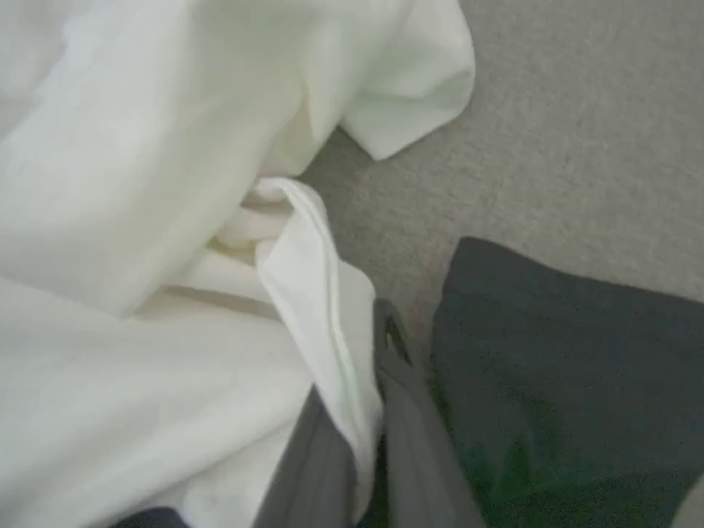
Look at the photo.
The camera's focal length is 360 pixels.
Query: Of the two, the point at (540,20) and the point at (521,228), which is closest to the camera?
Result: point at (521,228)
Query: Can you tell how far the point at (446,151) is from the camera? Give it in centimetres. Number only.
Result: 14
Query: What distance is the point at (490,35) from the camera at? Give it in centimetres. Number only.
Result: 15
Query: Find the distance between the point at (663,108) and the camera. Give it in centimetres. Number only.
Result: 15
